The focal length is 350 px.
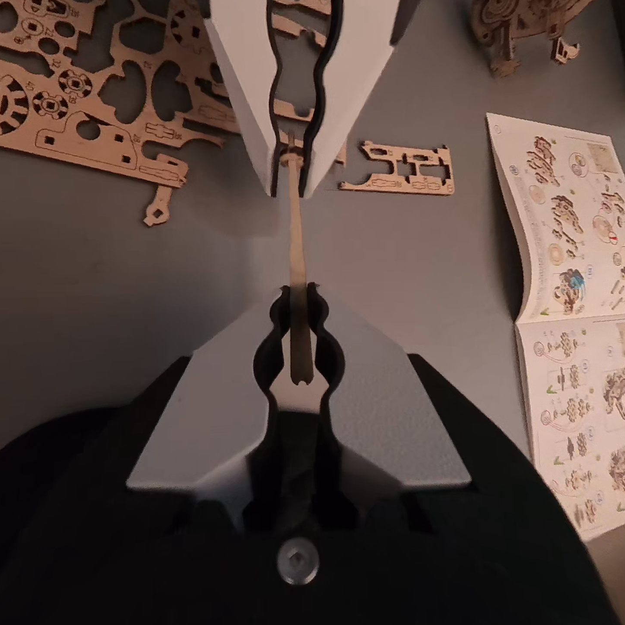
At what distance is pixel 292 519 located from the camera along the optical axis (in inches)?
6.02

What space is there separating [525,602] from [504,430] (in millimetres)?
212

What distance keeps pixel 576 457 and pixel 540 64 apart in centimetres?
29.8

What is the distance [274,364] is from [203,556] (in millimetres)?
59

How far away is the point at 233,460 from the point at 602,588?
2.39 inches

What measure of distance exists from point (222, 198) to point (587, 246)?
25.3 centimetres

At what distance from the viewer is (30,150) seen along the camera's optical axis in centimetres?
14.2

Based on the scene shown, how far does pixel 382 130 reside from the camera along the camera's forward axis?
0.219m

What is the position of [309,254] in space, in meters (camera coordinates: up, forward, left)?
(0.031, 0.191, 0.002)

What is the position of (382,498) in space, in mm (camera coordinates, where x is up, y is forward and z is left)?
(-35, 66, -13)

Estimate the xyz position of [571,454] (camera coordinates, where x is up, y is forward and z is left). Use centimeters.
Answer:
(-10.0, 24.8, -18.1)

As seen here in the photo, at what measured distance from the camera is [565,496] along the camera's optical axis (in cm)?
24.1

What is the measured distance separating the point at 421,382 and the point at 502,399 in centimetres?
18.0

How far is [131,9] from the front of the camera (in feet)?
0.551

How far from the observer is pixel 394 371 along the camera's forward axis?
3.55 inches

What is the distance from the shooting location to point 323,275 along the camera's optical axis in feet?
0.632

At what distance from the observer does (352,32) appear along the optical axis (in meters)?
0.122

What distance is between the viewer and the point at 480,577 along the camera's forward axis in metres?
0.048
